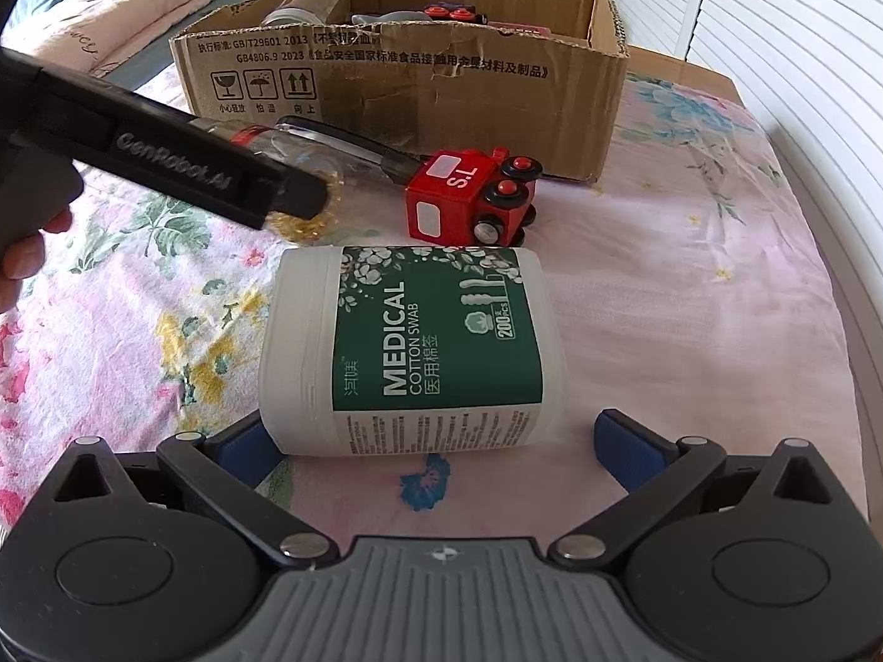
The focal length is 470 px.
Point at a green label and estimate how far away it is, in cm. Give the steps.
Position in the image: (433, 329)
Edges: (336, 329), (533, 329)
Span in pixels = 533 - 336 = 197 px
Real span ≈ 5.4 cm
Distance from the camera = focal length × real span / span in pixels = 470 × 5.4 / 197 = 12.9 cm
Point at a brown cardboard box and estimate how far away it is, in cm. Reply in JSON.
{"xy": [413, 85], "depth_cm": 21.0}
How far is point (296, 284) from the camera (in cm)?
13.3
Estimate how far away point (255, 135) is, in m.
0.189
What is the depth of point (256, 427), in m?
0.116
